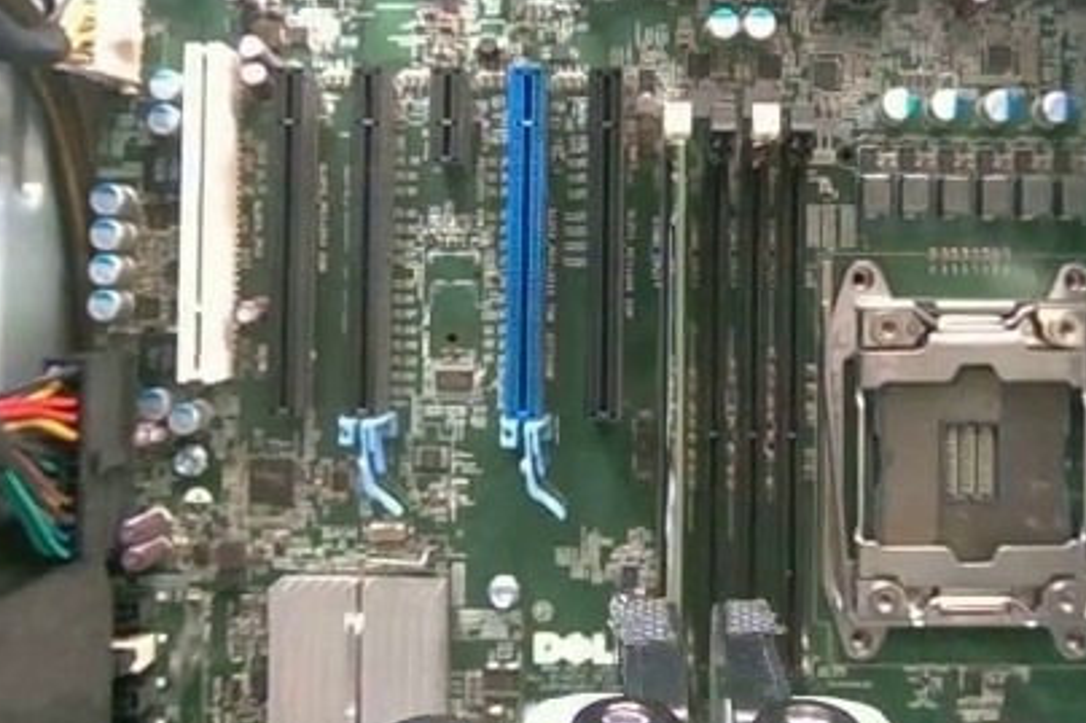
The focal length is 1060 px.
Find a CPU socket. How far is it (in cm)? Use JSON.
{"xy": [971, 460], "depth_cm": 27.6}
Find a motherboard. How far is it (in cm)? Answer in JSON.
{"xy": [689, 253], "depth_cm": 27.9}
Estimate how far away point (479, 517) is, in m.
0.278
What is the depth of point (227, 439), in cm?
27.9
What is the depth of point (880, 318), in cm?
27.3
